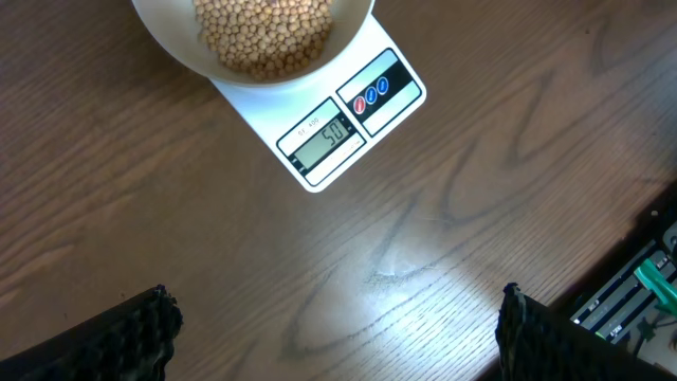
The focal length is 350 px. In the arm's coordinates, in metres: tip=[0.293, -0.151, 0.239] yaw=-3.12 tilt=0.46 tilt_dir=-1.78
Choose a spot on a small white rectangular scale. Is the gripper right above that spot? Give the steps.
Small white rectangular scale: pixel (321, 121)
Where the gripper would land: (311, 222)
Offset right in the image ~ 0.007 m
Offset up in the image ~ 0.096 m
Image right, in the arm's axes = (cos(yaw), sin(yaw)) = (cos(-3.12), sin(-3.12)) = (-1.000, -0.022)
Image up, in the arm's axes = (-sin(yaw), cos(yaw)) = (0.022, -1.000)
Move = offset right * image right + offset up * image up = 0.007 * (-1.000, -0.022) + 0.096 * (0.022, -1.000) = (-0.005, -0.096) m
New position = tip + move = (0.293, -0.151) + (-0.005, -0.096) = (0.288, -0.247) m
Distance to move = sqrt((-0.005)**2 + (-0.096)**2) = 0.096 m
Lined up (within 0.02 m)? 0.096 >= 0.02, so no
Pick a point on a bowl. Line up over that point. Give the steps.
Bowl: pixel (175, 32)
Where the gripper would land: (311, 222)
Offset right in the image ~ -0.103 m
Offset up in the image ~ 0.146 m
Image right, in the arm's axes = (cos(yaw), sin(yaw)) = (cos(-3.12), sin(-3.12)) = (-1.000, -0.022)
Image up, in the arm's axes = (-sin(yaw), cos(yaw)) = (0.022, -1.000)
Move = offset right * image right + offset up * image up = -0.103 * (-1.000, -0.022) + 0.146 * (0.022, -1.000) = (0.106, -0.144) m
New position = tip + move = (0.293, -0.151) + (0.106, -0.144) = (0.399, -0.295) m
Distance to move = sqrt(0.106**2 + (-0.144)**2) = 0.179 m
Lined up before the move (within 0.02 m)? 0.179 >= 0.02, so no
